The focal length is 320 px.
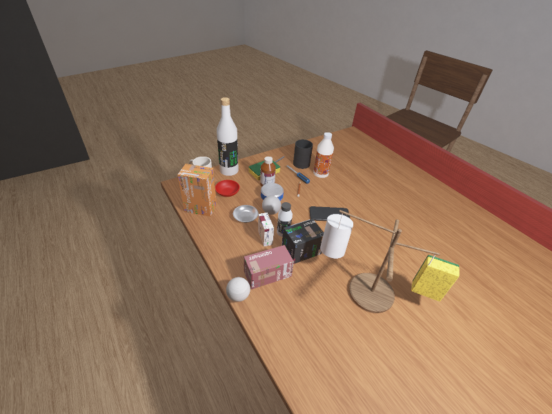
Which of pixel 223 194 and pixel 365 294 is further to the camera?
pixel 223 194

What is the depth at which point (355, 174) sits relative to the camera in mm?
1326

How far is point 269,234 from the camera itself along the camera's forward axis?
3.192 ft

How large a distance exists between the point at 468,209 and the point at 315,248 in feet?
2.188

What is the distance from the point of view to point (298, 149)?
128.0 centimetres

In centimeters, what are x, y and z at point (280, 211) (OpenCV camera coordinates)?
(1.4, 1.4, 98.6)

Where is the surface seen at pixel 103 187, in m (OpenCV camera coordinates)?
(-1.183, -0.135, 2.157)

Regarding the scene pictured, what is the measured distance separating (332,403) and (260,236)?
1.661 ft

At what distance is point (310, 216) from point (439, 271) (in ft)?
1.525

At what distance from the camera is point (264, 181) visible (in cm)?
120.0

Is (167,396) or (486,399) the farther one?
(167,396)

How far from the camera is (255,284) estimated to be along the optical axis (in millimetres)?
875

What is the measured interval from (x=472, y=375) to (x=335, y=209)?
2.000 feet

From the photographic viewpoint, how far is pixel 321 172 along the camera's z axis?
1278mm

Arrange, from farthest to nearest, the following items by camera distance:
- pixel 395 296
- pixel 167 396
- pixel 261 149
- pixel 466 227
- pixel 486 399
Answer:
1. pixel 261 149
2. pixel 167 396
3. pixel 466 227
4. pixel 395 296
5. pixel 486 399

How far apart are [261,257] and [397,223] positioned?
375 mm

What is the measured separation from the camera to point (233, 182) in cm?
120.6

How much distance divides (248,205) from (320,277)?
366 mm

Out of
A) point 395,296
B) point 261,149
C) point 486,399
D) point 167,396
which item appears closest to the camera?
point 486,399

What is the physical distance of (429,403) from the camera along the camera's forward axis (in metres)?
0.694

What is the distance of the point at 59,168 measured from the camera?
2284 millimetres

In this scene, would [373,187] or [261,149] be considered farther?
[261,149]

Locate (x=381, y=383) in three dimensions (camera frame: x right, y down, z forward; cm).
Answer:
(24.0, 40.2, 71.9)
